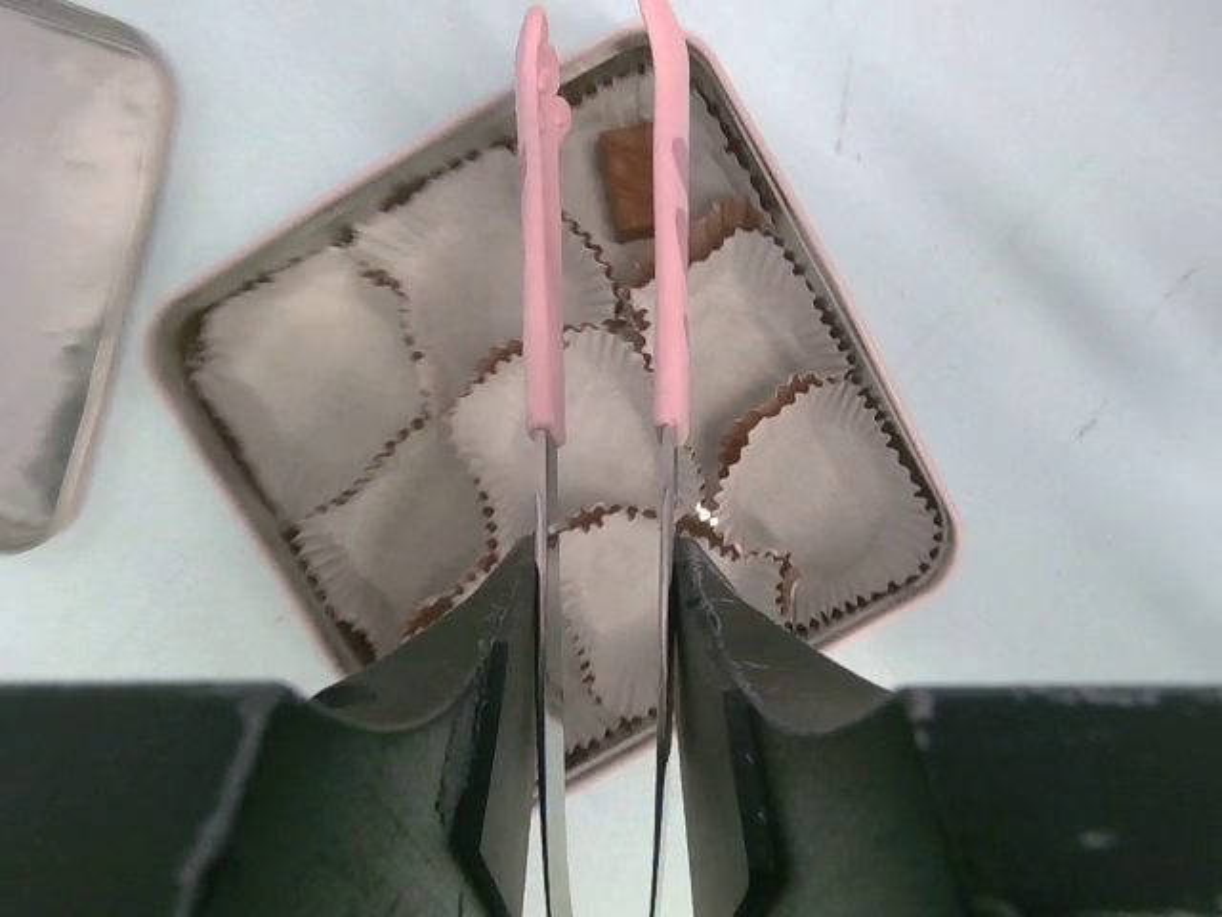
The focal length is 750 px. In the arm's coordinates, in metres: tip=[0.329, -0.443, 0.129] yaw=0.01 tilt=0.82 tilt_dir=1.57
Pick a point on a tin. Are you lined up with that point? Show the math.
Tin: at (827, 287)
Spot straight below the gripper: (607, 504)
Error right in the image: about 0.065 m
Error up in the image: about 0.064 m
Image right, in the arm's axes = (cos(yaw), sin(yaw)) = (cos(0.01), sin(0.01)) = (1.000, 0.010)
Image up, in the arm's axes = (-sin(yaw), cos(yaw)) = (-0.010, 1.000)
Move = error right * image right + error up * image up = 0.065 * (1.000, 0.010) + 0.064 * (-0.010, 1.000) = (0.064, 0.065) m
New position = tip + move = (0.329, -0.443) + (0.064, 0.065) = (0.393, -0.378) m
Length of the move = sqrt(0.064^2 + 0.065^2) = 0.091 m
Lined up (within 0.02 m)? 0.091 >= 0.02, so no
